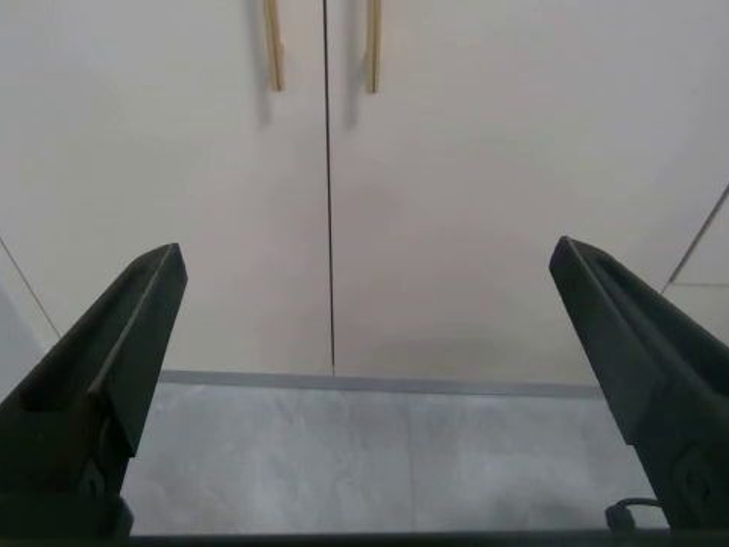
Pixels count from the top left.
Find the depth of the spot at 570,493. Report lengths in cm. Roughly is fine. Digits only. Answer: 69
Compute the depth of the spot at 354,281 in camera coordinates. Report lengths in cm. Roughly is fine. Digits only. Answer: 56
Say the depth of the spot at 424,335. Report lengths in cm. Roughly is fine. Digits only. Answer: 63
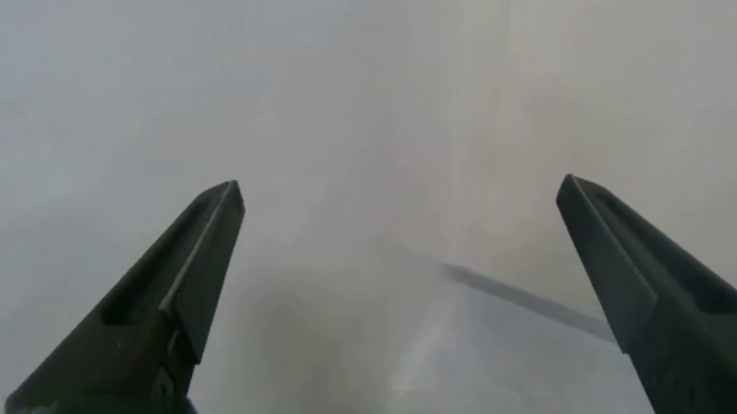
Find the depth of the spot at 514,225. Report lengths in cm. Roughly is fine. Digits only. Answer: 60
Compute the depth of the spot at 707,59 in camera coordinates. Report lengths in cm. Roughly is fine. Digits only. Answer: 38
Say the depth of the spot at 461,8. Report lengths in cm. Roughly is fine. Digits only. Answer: 41
